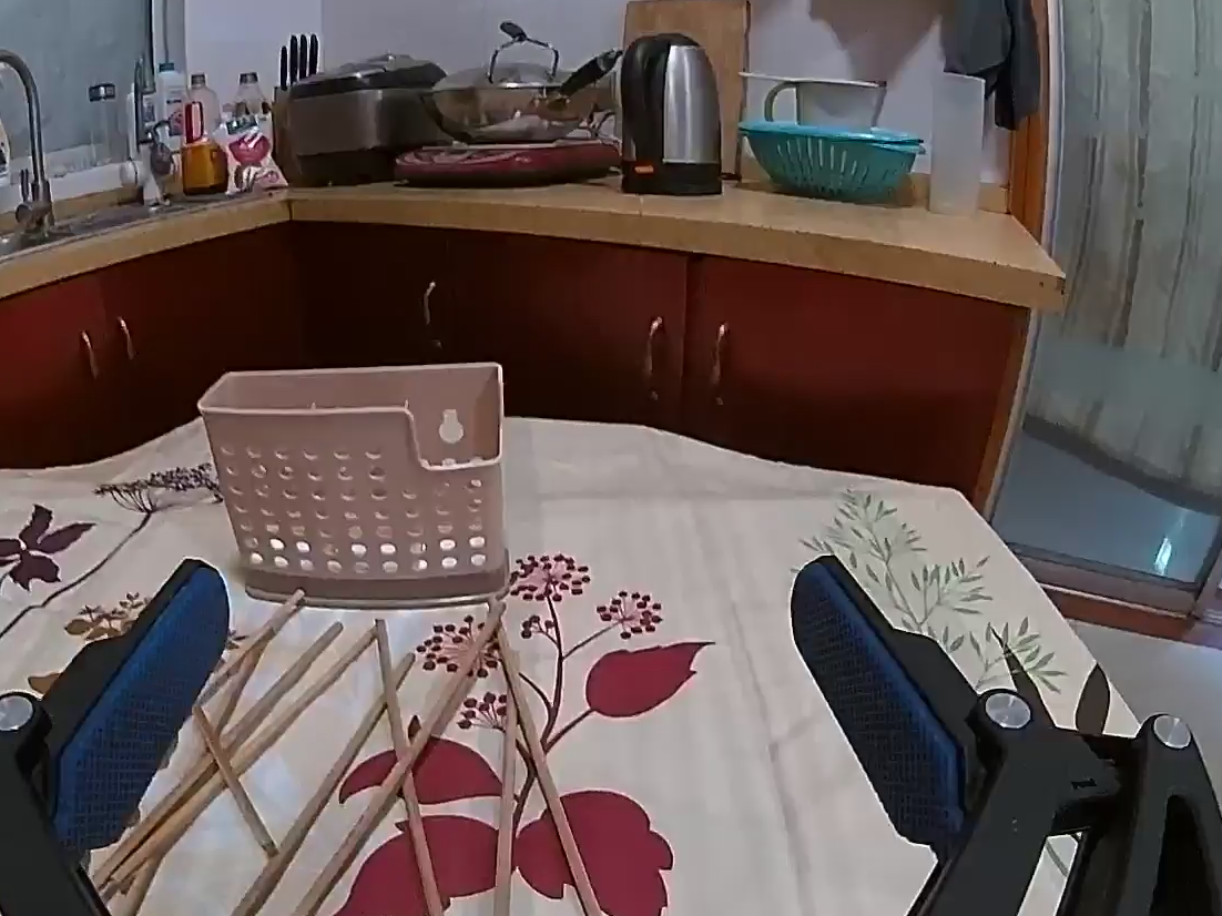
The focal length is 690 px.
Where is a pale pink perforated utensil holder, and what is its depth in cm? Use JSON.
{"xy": [359, 482], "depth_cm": 39.7}
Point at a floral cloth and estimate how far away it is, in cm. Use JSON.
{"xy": [754, 878], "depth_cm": 23.3}
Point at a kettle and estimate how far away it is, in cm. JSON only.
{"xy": [668, 97], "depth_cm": 84.6}
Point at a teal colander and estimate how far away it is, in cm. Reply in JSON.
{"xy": [822, 162], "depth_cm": 87.3}
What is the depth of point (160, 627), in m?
0.088
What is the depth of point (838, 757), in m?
0.291
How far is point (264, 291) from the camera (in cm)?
111.1
